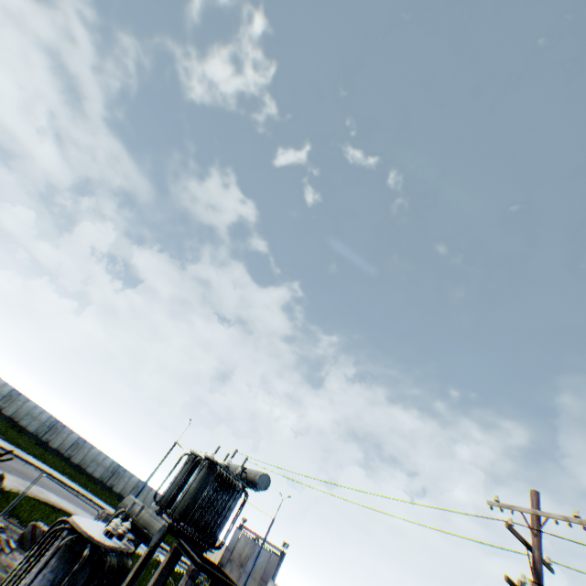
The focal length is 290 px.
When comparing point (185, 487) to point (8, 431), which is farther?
point (8, 431)

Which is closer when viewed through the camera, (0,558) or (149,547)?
(149,547)

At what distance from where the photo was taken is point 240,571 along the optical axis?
111 feet

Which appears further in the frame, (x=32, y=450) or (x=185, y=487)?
(x=32, y=450)

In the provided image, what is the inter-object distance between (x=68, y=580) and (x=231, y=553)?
39623 mm

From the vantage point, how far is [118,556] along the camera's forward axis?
8422 mm

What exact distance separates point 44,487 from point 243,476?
68.2ft

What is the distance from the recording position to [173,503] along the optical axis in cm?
1475

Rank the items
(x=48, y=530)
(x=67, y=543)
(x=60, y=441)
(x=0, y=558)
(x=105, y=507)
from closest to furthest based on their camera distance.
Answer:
(x=67, y=543) < (x=48, y=530) < (x=0, y=558) < (x=105, y=507) < (x=60, y=441)

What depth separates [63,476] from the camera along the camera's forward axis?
32000 millimetres

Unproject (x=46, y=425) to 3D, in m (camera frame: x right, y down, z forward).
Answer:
(-34.74, 18.63, 41.25)

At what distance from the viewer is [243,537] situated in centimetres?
3772

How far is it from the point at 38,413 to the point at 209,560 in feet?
145

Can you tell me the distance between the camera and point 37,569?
750 cm

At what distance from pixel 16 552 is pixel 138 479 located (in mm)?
39275

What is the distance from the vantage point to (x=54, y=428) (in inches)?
1639

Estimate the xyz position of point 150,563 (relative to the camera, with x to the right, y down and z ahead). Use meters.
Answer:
(-10.36, 19.70, 21.33)

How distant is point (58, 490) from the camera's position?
26.5 meters

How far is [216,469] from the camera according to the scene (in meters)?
14.2

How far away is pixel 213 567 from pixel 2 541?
906 centimetres

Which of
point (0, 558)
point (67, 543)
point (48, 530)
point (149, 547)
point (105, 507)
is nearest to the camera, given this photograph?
point (67, 543)

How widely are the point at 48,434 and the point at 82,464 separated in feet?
20.9

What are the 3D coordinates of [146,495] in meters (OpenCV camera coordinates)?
(-22.45, 31.17, 45.03)
